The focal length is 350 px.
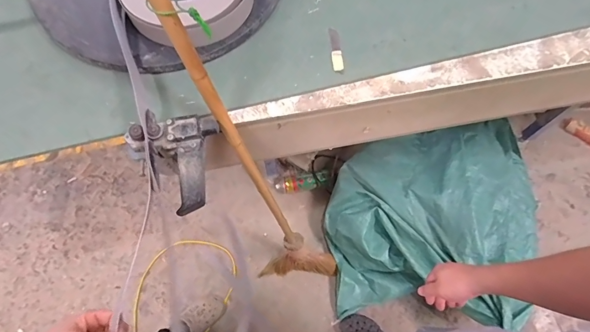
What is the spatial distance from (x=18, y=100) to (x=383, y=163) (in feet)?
3.30

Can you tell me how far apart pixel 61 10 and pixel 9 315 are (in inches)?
42.86

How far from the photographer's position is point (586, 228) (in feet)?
4.27

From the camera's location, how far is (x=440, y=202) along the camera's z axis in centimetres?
109.1

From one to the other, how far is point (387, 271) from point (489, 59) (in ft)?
2.40

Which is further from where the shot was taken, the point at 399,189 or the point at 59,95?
the point at 399,189

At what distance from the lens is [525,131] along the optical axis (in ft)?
4.43

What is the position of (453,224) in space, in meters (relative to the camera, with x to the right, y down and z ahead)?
(0.481, 0.176, 1.060)

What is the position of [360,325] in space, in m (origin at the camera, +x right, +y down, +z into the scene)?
(0.214, 0.521, 1.147)

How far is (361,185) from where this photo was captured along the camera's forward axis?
1.21 meters

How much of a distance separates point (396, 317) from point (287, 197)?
56.8cm

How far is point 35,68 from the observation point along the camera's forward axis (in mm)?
661

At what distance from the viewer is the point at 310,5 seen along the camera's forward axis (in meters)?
0.70

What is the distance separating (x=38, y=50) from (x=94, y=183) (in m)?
0.80

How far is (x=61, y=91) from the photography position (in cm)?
64.2

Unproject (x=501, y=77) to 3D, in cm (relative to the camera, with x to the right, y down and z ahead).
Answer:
(37.7, -16.1, 64.1)

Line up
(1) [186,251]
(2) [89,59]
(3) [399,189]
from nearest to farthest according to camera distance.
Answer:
(2) [89,59]
(3) [399,189]
(1) [186,251]

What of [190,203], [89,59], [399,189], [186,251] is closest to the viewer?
[190,203]

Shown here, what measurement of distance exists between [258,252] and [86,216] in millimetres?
651

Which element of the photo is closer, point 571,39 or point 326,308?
point 571,39

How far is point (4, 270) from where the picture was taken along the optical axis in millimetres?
1255

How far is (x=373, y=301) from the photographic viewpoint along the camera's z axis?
1194 millimetres

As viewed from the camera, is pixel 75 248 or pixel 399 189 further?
pixel 75 248
